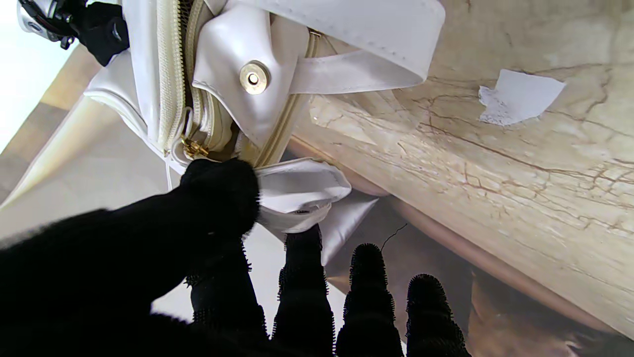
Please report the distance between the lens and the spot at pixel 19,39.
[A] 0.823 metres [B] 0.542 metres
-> A
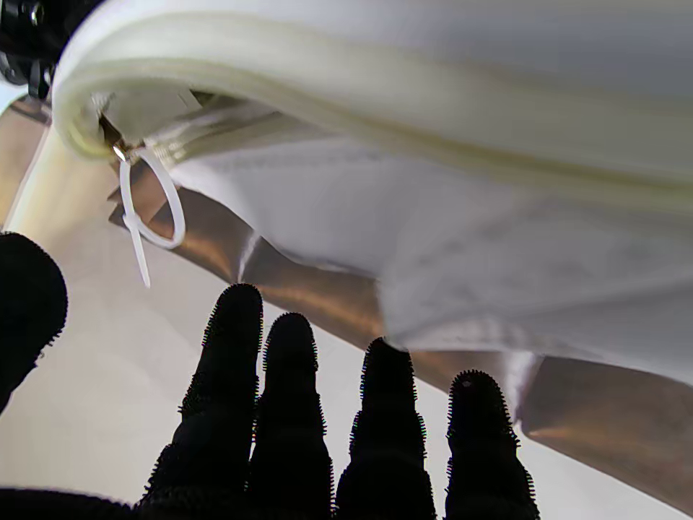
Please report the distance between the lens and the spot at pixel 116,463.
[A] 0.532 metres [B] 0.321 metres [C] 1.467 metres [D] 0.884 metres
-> A
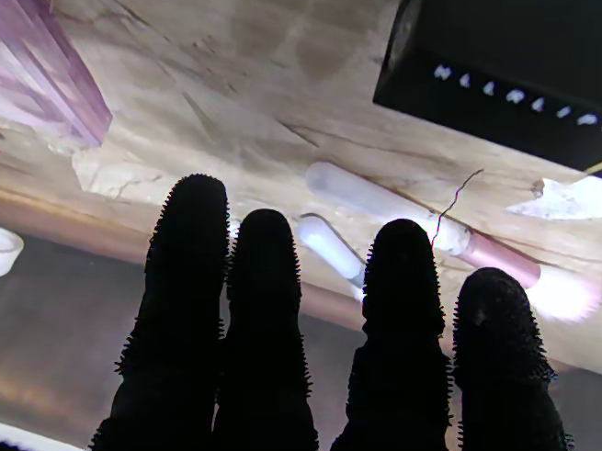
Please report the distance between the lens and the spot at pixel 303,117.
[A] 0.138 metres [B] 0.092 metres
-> A
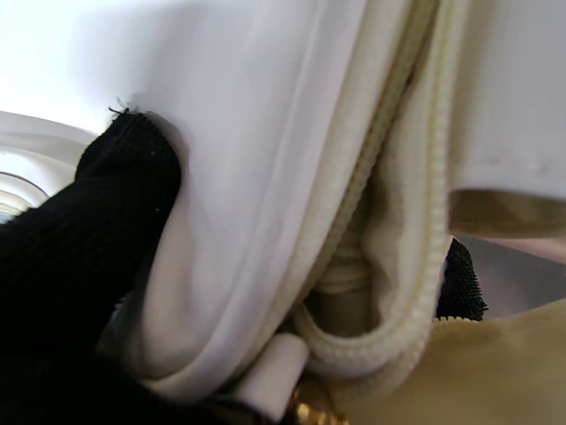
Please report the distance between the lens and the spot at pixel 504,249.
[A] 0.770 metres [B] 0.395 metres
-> B
